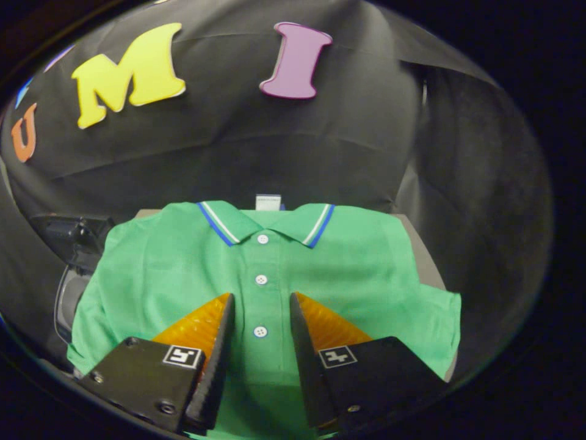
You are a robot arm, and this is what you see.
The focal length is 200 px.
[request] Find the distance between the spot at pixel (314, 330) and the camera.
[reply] Estimated at 0.089 m.
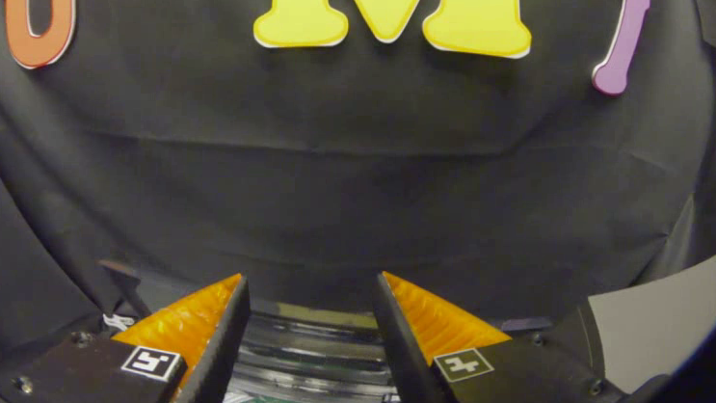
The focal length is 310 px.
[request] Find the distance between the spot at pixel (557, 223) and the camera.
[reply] Estimated at 0.578 m.
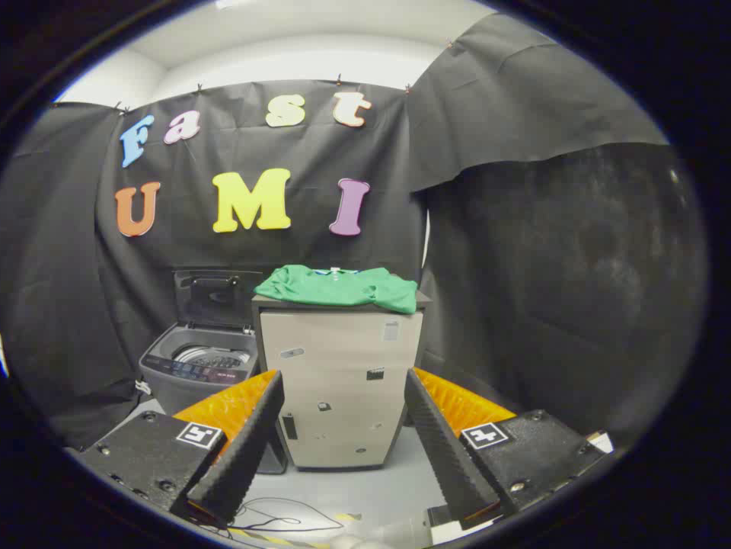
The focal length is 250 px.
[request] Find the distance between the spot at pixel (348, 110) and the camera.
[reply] Estimated at 0.926 m.
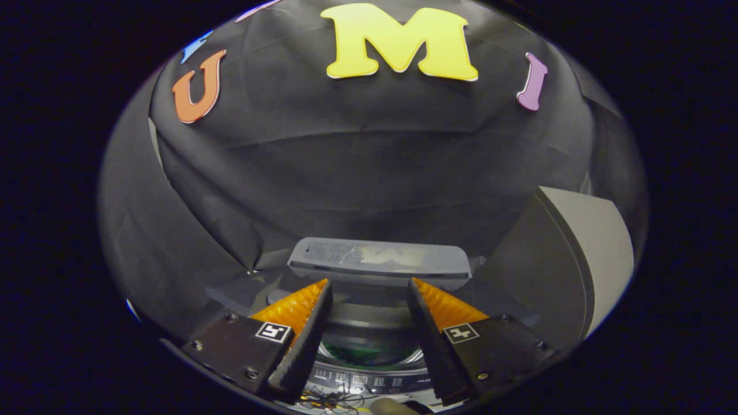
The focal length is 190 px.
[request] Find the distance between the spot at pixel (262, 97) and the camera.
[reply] Estimated at 0.323 m.
